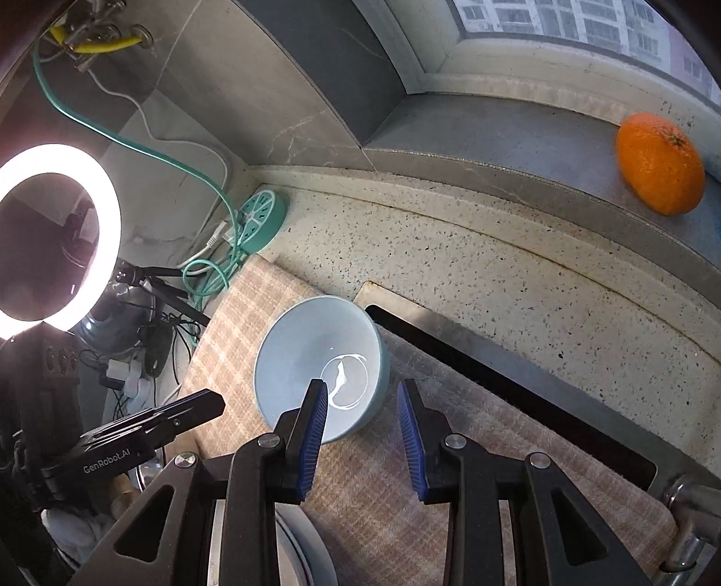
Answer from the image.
- depth to the bowl seen at (314,362) (m): 0.226
- range to the surface at (221,379) (m): 0.323
- depth of the surface at (392,382) (m): 0.220
- range the surface at (409,365) to the bowl seen at (314,362) (m): 0.077
- real distance the surface at (438,172) to the surface at (221,379) (m): 0.346
